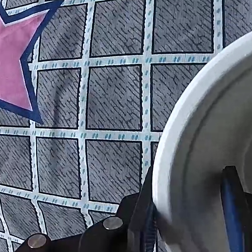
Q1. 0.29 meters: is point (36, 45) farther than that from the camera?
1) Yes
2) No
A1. 2)

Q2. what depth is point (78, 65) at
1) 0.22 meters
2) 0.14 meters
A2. 2)

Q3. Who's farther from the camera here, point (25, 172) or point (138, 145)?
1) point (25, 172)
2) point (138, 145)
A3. 1)

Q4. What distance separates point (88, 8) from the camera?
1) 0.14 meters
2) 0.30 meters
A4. 1)

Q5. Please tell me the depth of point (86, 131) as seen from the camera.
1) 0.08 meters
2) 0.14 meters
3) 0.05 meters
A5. 2)

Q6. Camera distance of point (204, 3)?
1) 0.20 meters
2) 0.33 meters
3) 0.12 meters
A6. 3)

